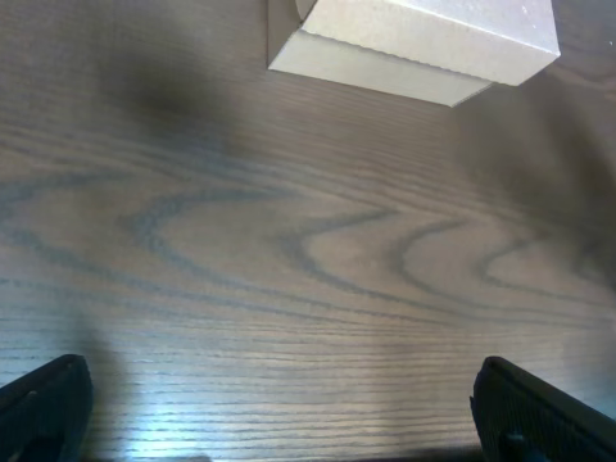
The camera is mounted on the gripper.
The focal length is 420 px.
The range offset of the spot at pixel (x=510, y=98) beyond the spot at pixel (x=50, y=198) is one hundred ninety-nine millimetres.
The spot at pixel (x=289, y=261) is more remote from the camera than the spot at pixel (x=34, y=175) by sixty-eight millimetres.
Measured from the camera, the spot at pixel (x=218, y=440) is two hundred seventy-nine millimetres away.
Judging by eye, the spot at pixel (x=249, y=48) is three hundred twenty-eight millimetres from the camera.
The spot at pixel (x=46, y=117) is at a depth of two hundred fifty-eight millimetres.
Straight-line distance, the spot at pixel (x=34, y=175) to the spot at pixel (x=50, y=198): eighteen millimetres.
A straight line from the spot at pixel (x=510, y=98) to the spot at pixel (x=218, y=440) would be four hundred twenty-nine millimetres long.
